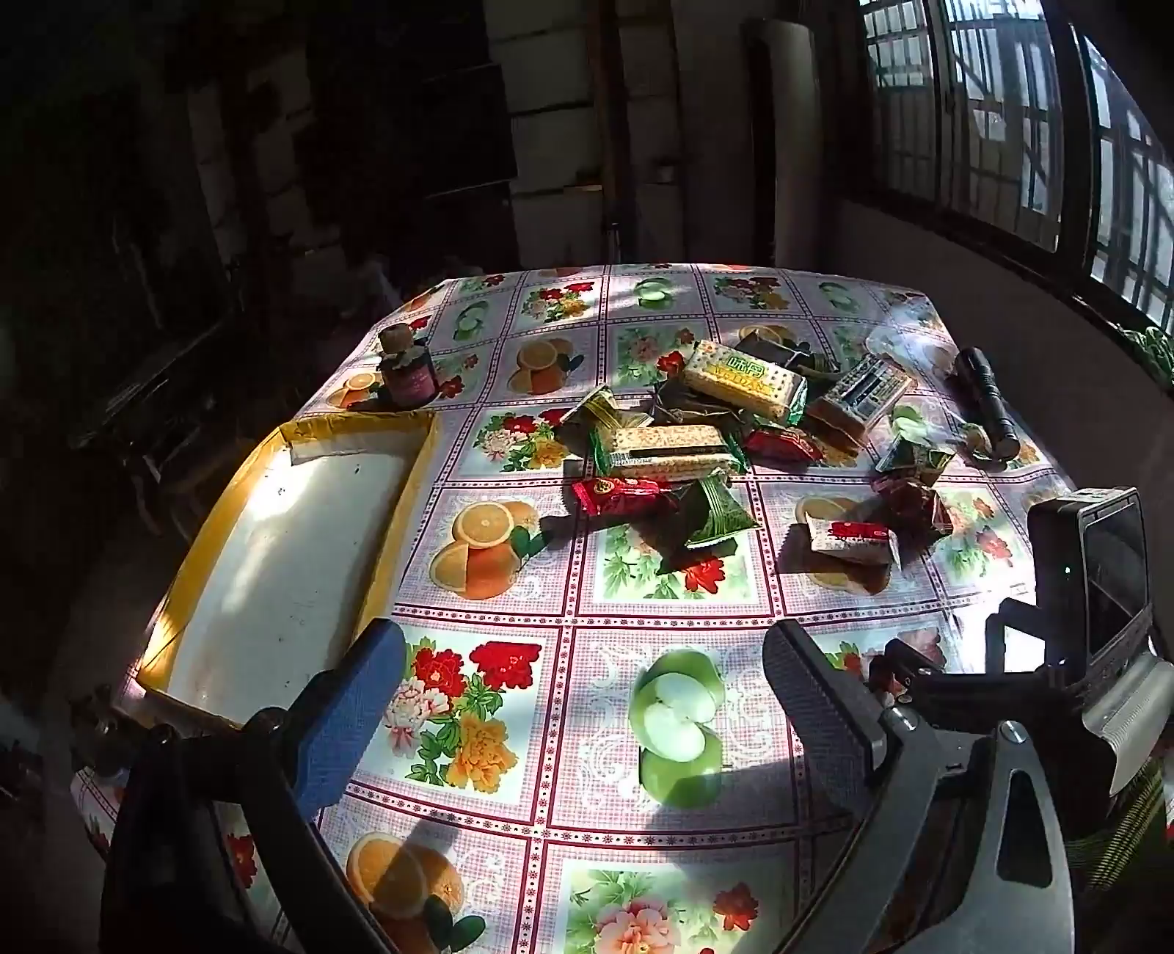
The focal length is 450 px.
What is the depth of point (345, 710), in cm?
7.5
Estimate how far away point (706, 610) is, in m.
0.25
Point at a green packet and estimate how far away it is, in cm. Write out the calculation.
Position in the image: (706, 494)
Endpoints: (702, 479), (724, 539)
Size in pixels = √((724 − 702)² + (539 − 479)²) = 64 px
Actual size ≈ 4.1 cm
Distance from the camera = focal length × actual size ÷ size in pixels = 450 × 4.1 ÷ 64 = 28.8 cm
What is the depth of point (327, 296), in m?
2.28
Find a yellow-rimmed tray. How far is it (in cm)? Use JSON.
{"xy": [291, 561], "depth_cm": 31.0}
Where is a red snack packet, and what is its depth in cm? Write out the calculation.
Position in the image: (601, 494)
Endpoints: (576, 496), (671, 496)
Size in pixels = 671 − 576 = 95 px
Actual size ≈ 6.5 cm
Distance from the camera = focal length × actual size ÷ size in pixels = 450 × 6.5 ÷ 95 = 30.8 cm
